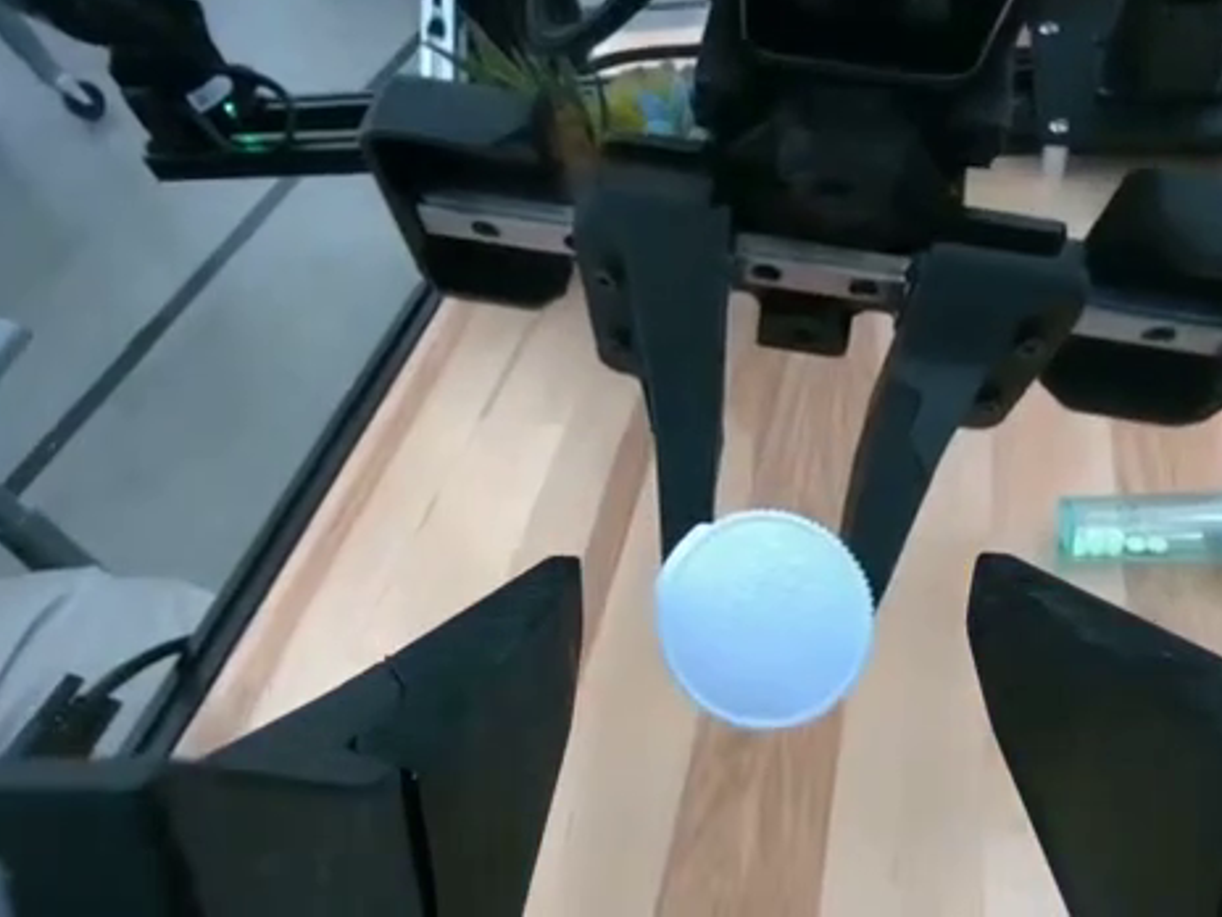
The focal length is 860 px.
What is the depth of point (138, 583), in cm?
64.8
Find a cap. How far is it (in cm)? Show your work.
Location: (762, 588)
Edges: (657, 620), (873, 620)
Size in pixels = 873 - 657 = 216 px
Physical size ≈ 2.6 cm
Distance = focal length × physical size / size in pixels = 860 × 2.6 / 216 = 10.4 cm
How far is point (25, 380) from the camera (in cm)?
192.2
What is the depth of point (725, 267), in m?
0.151
